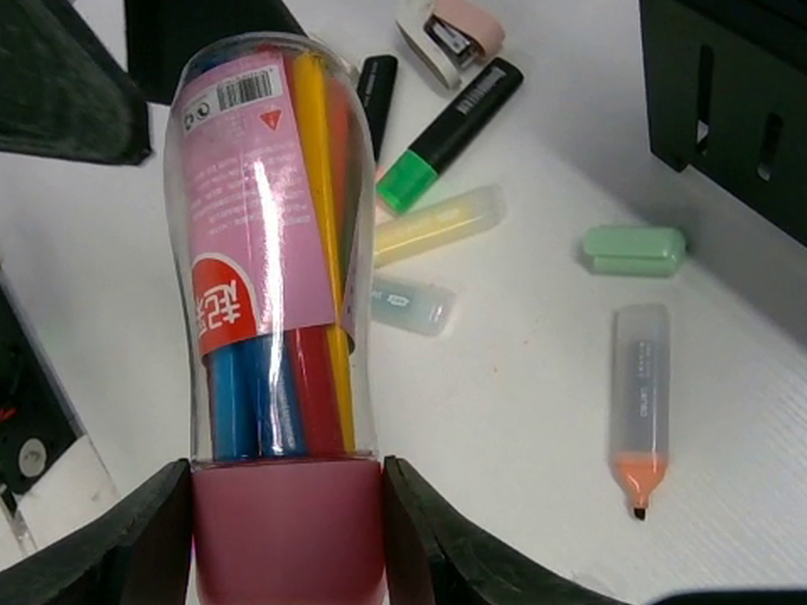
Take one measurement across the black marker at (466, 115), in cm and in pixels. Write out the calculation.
Real span ≈ 10.3 cm
Opposite edges: (386, 203), (511, 66)
Span in the image = sqrt((511 - 386)^2 + (203 - 66)^2) = 185 px
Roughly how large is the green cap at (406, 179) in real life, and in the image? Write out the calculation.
Real span ≈ 3.2 cm
Opposite edges: (385, 201), (424, 162)
Span in the image = sqrt((424 - 385)^2 + (201 - 162)^2) = 55 px
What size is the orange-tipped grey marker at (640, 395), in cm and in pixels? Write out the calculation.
Real span ≈ 10.3 cm
Opposite edges: (638, 519), (642, 305)
Span in the image = sqrt((642 - 638)^2 + (519 - 305)^2) = 214 px
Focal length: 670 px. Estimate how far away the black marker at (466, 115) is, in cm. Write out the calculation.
Distance from the camera = focal length * real span / span in the image = 670 * 10.3 / 185 = 37.3 cm
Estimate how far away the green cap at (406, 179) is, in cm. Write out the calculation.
Distance from the camera = focal length * real span / span in the image = 670 * 3.2 / 55 = 39.0 cm
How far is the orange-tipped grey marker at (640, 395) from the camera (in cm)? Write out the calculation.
Distance from the camera = focal length * real span / span in the image = 670 * 10.3 / 214 = 32.2 cm
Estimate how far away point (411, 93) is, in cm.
41.8
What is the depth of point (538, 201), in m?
0.37
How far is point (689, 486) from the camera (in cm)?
30.6
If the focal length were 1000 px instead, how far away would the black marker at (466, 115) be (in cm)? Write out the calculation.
Distance from the camera = focal length * real span / span in the image = 1000 * 10.3 / 185 = 55.7 cm
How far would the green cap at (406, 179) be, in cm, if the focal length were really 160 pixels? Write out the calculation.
Distance from the camera = focal length * real span / span in the image = 160 * 3.2 / 55 = 9.3 cm
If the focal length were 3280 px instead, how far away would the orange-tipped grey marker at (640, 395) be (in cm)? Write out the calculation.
Distance from the camera = focal length * real span / span in the image = 3280 * 10.3 / 214 = 157.9 cm
